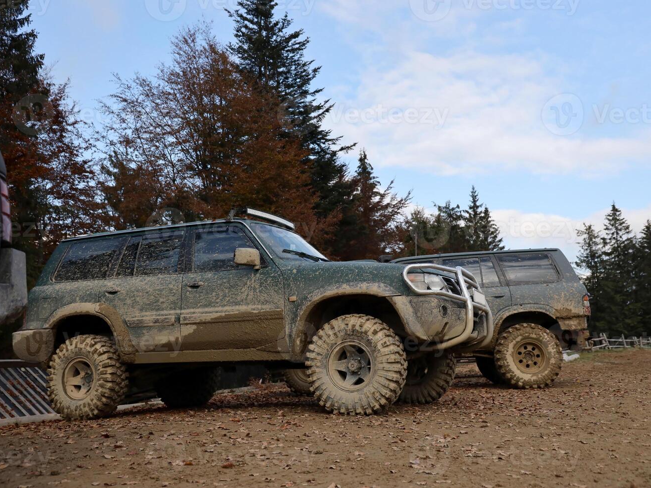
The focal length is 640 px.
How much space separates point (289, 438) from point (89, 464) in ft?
5.25

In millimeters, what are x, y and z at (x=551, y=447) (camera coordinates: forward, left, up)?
(4997, -1774, -1604)

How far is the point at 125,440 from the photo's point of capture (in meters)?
5.49

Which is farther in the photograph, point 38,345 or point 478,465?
point 38,345

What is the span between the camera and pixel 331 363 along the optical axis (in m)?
6.66

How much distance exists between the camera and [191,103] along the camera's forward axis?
1900 centimetres

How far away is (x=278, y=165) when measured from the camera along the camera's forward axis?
18.9 meters

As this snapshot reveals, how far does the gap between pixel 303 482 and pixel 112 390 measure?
420 cm

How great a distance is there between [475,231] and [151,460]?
2850 inches

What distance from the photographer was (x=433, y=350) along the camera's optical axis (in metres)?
6.80

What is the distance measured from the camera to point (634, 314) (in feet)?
205

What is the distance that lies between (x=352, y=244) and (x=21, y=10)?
15.6 metres

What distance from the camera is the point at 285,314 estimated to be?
6896 millimetres

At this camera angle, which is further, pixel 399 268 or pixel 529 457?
pixel 399 268

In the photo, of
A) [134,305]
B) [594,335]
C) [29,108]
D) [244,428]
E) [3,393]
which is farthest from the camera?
[594,335]

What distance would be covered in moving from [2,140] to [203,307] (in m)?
11.7

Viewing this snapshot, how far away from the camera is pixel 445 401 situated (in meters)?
8.63

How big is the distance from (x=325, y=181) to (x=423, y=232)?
66.4 feet

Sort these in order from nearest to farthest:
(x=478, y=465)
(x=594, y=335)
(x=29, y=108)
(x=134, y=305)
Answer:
(x=478, y=465) < (x=134, y=305) < (x=29, y=108) < (x=594, y=335)

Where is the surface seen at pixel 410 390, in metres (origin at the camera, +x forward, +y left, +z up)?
(8.14, -1.08, -1.87)

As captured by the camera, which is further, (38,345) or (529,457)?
(38,345)

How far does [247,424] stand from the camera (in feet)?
20.6

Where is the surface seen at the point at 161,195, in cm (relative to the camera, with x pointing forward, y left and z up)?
(1803, 462, 136)
